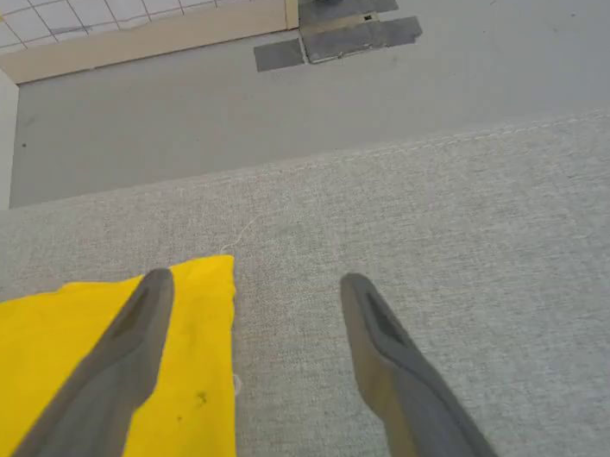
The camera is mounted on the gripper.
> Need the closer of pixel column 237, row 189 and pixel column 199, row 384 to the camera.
pixel column 199, row 384
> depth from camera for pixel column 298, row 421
6.4 in
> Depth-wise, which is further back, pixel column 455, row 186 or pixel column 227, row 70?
pixel column 227, row 70
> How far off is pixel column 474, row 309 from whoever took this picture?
7.2 in
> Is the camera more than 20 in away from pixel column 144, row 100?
yes
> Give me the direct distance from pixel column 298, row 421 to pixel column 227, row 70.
25.4 in
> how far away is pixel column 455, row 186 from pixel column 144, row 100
23.4 in
